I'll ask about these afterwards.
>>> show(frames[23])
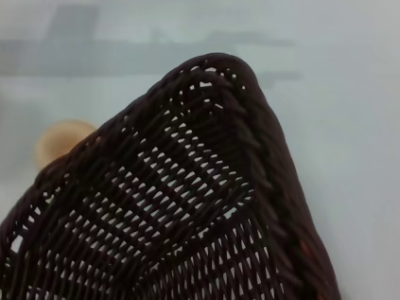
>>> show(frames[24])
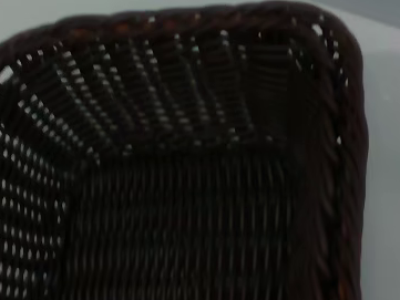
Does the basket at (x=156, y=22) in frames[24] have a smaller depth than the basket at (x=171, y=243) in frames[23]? Yes.
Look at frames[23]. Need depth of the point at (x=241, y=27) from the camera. Roughly 61 cm.
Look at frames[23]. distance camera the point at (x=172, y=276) Roughly 38 cm.
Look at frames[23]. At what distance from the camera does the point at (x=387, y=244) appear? Roughly 42 cm.
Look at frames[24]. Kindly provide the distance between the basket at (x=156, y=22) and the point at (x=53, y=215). Roughly 14 cm.
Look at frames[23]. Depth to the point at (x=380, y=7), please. Roughly 64 cm.
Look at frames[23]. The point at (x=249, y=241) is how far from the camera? Roughly 38 cm.
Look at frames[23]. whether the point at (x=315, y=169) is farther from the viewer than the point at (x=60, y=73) No.
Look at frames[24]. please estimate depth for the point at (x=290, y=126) Roughly 35 cm.
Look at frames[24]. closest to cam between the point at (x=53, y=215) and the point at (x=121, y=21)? The point at (x=121, y=21).
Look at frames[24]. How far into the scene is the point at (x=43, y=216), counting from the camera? Roughly 39 cm.
